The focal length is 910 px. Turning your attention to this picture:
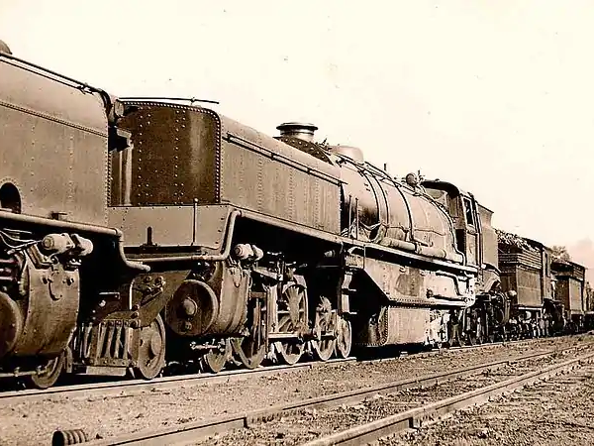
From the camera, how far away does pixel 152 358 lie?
1105 centimetres

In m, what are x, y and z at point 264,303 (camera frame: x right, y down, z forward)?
(-0.46, 1.15, 12.99)

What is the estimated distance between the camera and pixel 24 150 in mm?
8260

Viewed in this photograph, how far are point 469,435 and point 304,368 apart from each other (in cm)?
665

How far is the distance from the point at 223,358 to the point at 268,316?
0.92 m

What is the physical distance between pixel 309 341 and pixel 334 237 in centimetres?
187

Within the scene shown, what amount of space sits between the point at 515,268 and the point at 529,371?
1713 cm

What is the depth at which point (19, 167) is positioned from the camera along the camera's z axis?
26.8 ft

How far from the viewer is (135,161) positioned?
11586mm

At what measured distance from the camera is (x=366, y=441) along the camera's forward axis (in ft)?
23.6

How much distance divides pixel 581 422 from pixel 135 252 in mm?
5468

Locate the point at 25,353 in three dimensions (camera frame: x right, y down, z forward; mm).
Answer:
(-2401, 1150, 8033)

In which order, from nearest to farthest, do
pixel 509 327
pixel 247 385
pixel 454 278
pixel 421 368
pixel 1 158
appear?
1. pixel 1 158
2. pixel 247 385
3. pixel 421 368
4. pixel 454 278
5. pixel 509 327

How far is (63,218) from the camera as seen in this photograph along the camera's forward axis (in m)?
8.69

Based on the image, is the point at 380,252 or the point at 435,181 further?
the point at 435,181

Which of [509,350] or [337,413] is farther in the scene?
[509,350]

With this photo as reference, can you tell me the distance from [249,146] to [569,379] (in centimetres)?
630

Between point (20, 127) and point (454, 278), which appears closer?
point (20, 127)

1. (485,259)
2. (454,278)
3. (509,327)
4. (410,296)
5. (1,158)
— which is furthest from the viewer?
(509,327)

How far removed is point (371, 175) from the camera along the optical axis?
18.6 metres

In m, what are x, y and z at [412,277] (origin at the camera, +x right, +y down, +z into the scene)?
(2.39, 1.12, 18.79)

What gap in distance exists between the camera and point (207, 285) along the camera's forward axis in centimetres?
1100

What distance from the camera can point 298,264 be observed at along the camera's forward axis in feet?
48.5
